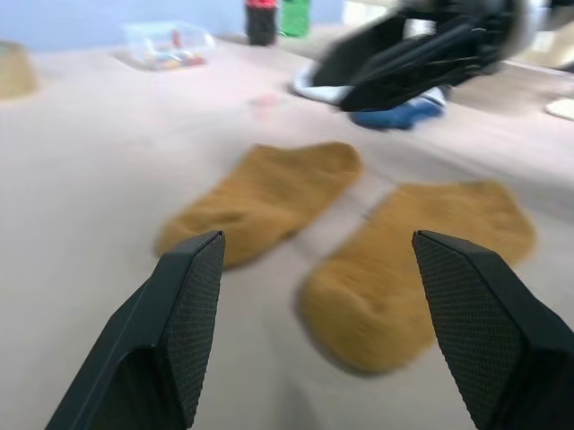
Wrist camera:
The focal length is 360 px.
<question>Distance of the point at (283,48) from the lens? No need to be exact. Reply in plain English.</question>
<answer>Seen from the camera, the point at (283,48) lies at a depth of 67 cm.</answer>
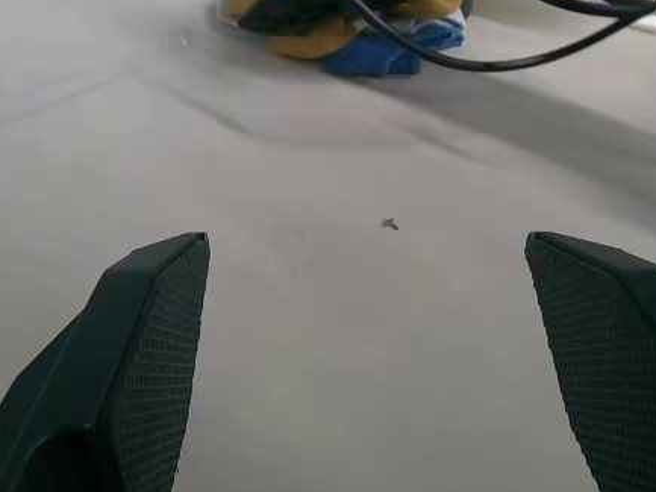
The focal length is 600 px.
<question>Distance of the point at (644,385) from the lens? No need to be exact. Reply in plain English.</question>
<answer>Seen from the camera, the point at (644,385) lies at a depth of 7 cm.</answer>
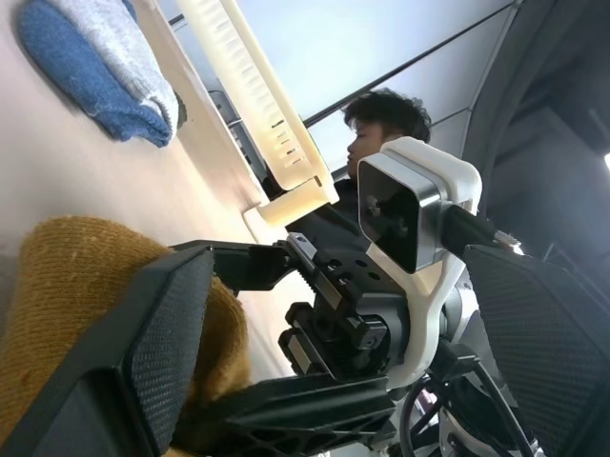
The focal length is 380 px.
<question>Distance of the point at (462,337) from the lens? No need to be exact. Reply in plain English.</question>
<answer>Seen from the camera, the point at (462,337) lies at a depth of 20 cm.</answer>
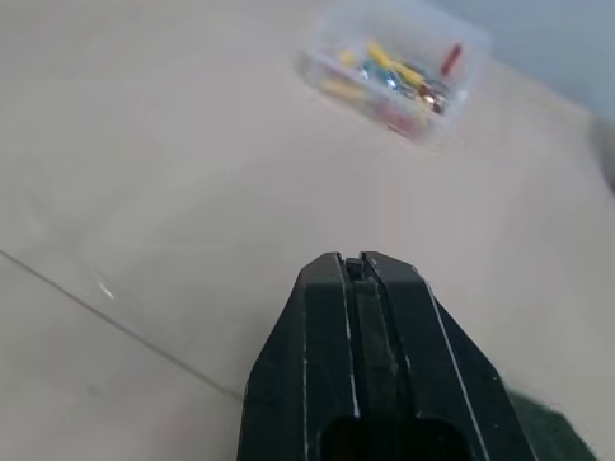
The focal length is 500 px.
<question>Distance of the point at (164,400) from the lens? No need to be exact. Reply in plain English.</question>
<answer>Seen from the camera, the point at (164,400) lies at a depth of 17 cm.</answer>
